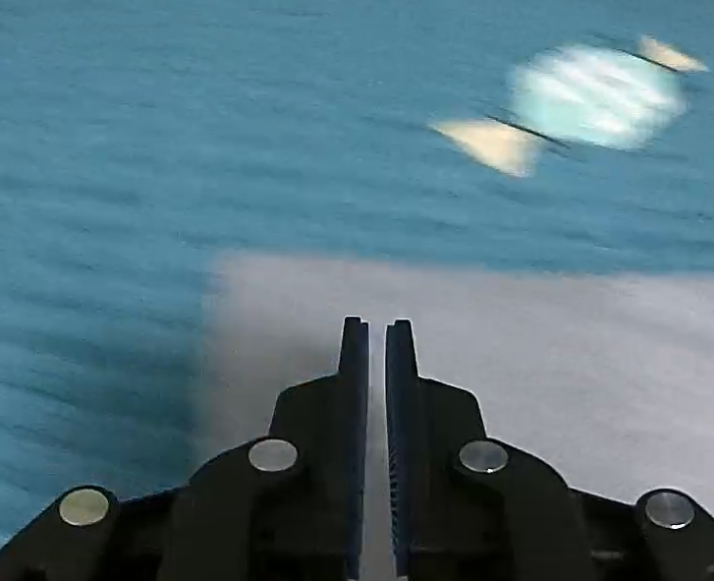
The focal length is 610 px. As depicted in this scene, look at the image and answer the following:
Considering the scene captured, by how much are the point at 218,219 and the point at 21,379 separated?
0.105 metres

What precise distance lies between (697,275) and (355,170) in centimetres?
16.5

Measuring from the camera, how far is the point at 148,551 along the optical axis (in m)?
0.069

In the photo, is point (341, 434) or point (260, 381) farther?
point (260, 381)

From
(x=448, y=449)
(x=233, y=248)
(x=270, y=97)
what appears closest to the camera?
(x=448, y=449)

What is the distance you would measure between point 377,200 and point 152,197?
97 millimetres

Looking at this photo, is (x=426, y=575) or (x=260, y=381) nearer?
(x=426, y=575)

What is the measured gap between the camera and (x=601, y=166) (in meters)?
0.273

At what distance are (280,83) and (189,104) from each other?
0.152 feet

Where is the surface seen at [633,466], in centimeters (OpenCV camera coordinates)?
(10.0, 6.8, 19.9)

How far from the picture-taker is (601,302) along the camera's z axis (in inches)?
9.14

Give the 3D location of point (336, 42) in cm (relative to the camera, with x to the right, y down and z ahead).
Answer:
(-1.1, -12.9, 29.9)

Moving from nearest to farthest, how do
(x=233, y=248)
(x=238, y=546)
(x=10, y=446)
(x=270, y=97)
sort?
1. (x=238, y=546)
2. (x=10, y=446)
3. (x=233, y=248)
4. (x=270, y=97)

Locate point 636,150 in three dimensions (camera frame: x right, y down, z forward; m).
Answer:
(0.144, -0.067, 0.280)

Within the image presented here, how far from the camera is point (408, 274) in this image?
0.239 meters

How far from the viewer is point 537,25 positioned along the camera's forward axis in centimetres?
32.0

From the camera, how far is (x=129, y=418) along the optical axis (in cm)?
20.3

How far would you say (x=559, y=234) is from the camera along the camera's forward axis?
25.4 centimetres

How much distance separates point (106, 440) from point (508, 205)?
190 millimetres

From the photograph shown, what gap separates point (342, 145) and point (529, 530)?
0.221 m

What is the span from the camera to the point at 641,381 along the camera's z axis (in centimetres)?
21.5

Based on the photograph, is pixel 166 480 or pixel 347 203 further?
pixel 347 203

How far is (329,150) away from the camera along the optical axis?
26.5 centimetres
